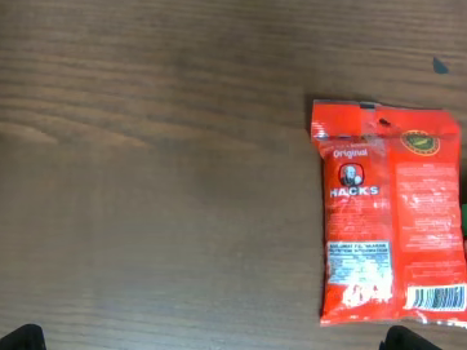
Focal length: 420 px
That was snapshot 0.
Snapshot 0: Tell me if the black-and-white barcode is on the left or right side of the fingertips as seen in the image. right
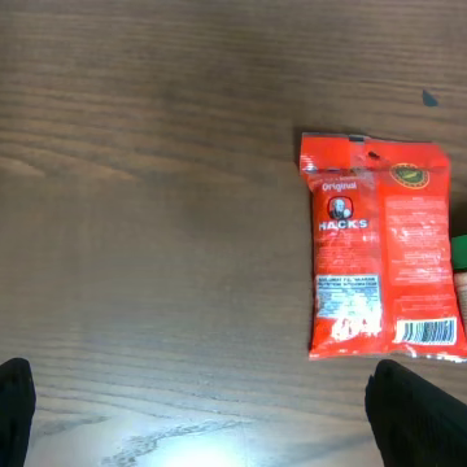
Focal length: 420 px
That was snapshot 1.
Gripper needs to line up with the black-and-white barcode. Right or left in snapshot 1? right
